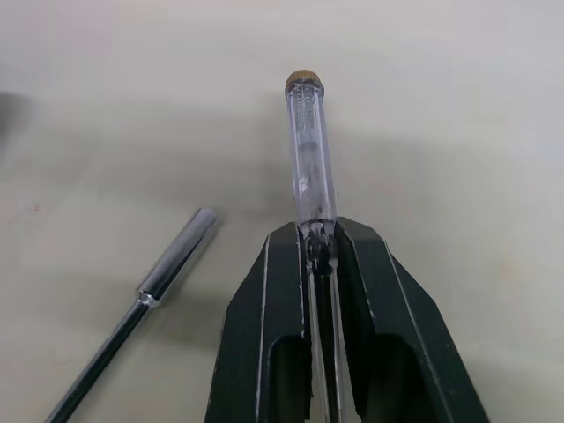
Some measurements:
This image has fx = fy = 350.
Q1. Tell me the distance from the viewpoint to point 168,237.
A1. 11.0 centimeters

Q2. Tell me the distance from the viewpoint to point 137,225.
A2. 11.2 centimeters

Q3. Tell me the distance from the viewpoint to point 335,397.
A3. 7.8 centimeters

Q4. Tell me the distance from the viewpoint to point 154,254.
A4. 10.7 centimeters

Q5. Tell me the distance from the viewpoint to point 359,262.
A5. 7.0 centimeters

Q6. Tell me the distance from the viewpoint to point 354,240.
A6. 7.7 centimeters

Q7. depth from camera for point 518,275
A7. 10.8 centimeters

